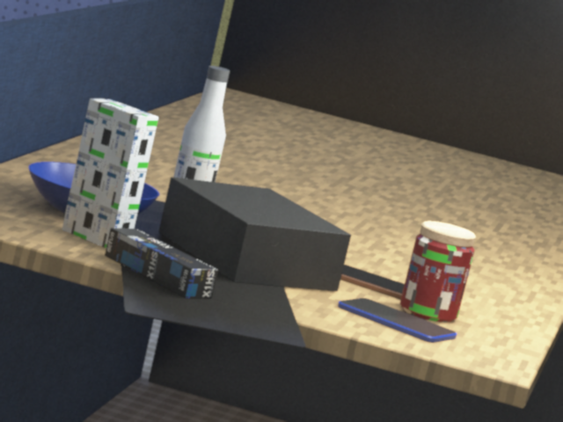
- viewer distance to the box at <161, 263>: 2.78 m
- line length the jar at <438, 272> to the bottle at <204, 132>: 0.43 m
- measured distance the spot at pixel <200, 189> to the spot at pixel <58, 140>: 0.72 m
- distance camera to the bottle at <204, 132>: 3.12 m
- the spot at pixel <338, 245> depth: 2.95 m
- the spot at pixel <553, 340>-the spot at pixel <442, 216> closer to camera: the spot at pixel <553, 340>
